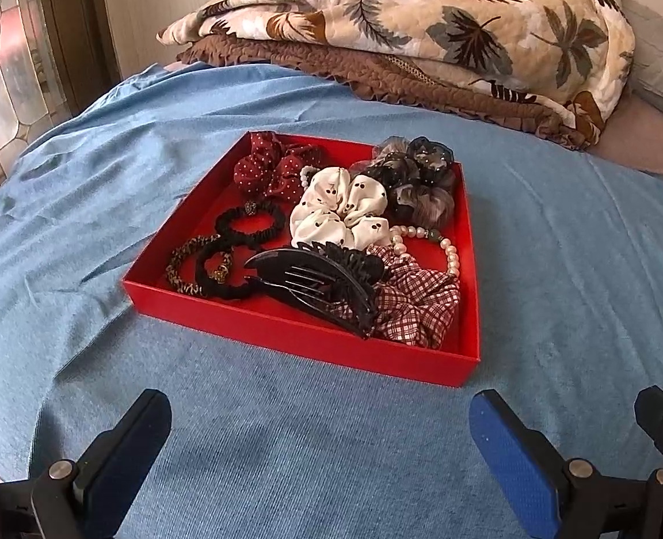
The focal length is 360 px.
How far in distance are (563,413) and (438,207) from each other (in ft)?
0.650

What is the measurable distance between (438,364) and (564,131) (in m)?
0.568

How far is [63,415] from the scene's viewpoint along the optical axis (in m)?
0.163

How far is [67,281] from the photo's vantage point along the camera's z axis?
0.252 m

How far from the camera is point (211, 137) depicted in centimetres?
43.7

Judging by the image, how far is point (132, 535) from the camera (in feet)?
0.440

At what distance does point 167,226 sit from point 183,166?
0.163 metres

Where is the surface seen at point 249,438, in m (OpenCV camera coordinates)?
(-0.046, 0.095, 0.180)

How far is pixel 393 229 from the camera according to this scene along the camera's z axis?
0.285 metres

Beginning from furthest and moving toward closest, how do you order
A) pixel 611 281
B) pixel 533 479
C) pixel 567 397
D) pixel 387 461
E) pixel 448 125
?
pixel 448 125 > pixel 611 281 > pixel 567 397 > pixel 387 461 > pixel 533 479

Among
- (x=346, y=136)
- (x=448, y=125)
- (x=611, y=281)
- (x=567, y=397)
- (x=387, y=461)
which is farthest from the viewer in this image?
(x=448, y=125)

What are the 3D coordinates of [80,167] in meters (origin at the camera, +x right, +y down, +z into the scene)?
(-0.343, -0.146, 0.384)

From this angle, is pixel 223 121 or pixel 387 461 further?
pixel 223 121

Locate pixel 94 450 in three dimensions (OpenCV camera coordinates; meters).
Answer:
(-0.060, 0.045, 0.066)

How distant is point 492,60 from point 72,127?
0.736m

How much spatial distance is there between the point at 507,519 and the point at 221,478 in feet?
0.545

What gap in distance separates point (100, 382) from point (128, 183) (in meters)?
0.265

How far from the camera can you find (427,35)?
17.78 inches

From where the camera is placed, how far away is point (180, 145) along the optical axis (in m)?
0.416

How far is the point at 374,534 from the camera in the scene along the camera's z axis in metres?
0.147

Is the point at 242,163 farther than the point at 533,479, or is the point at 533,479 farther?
the point at 242,163

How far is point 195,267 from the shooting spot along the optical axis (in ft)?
0.811

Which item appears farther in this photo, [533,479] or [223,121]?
[223,121]
